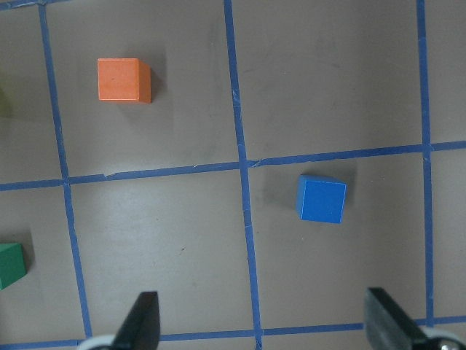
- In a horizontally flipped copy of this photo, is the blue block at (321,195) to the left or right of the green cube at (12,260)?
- Left
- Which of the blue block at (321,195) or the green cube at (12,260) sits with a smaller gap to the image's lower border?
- The green cube
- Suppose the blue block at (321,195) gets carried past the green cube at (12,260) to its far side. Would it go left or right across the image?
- Left
